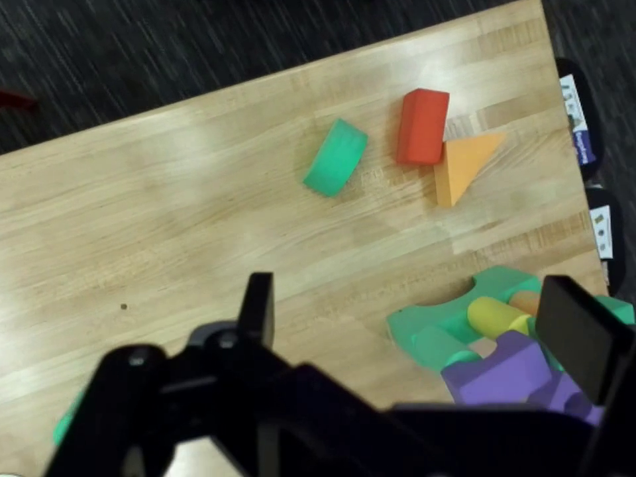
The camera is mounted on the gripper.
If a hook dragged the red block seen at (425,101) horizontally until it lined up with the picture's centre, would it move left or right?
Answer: Left
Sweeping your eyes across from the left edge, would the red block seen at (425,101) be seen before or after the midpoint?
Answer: After
